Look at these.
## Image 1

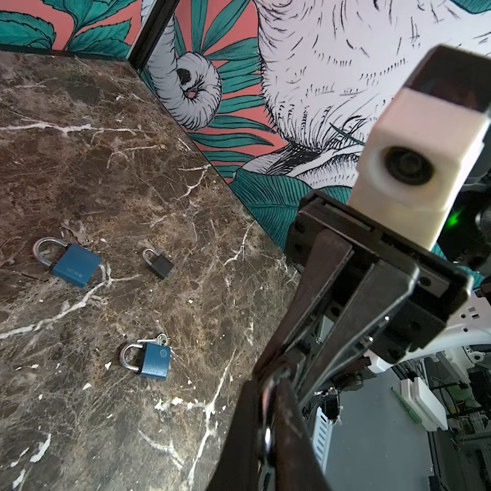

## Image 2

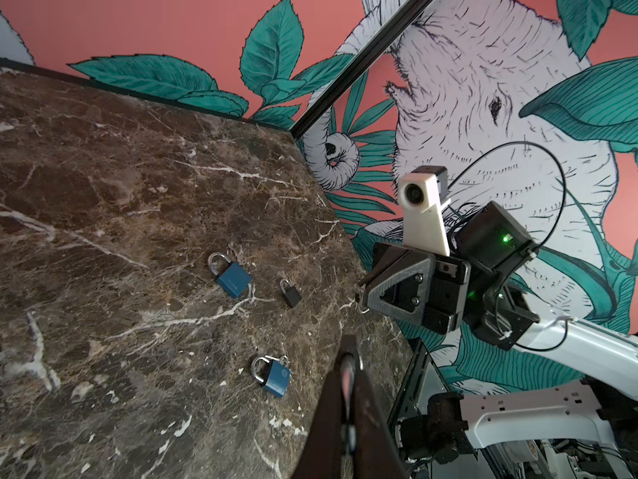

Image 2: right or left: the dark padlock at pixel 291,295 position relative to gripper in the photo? left
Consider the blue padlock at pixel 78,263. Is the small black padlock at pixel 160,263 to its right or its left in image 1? right
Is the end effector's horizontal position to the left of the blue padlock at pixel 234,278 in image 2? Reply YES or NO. NO
